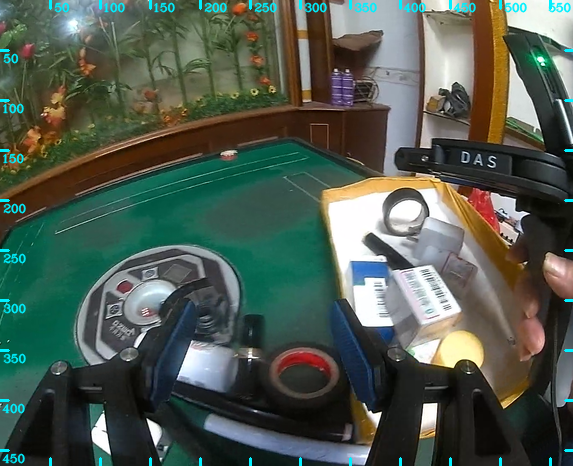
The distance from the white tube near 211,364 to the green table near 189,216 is 11 in.
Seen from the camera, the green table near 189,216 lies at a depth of 15 in.
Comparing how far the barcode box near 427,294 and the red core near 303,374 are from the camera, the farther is the red core.
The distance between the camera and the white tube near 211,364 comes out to 6 in.
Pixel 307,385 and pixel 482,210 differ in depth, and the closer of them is pixel 307,385.
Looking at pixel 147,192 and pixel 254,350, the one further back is pixel 147,192.
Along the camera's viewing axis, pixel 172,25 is 35 in out.
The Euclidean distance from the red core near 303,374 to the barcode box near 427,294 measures 4 in.
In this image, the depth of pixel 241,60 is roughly 46 in.
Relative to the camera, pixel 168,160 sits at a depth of 45 in.
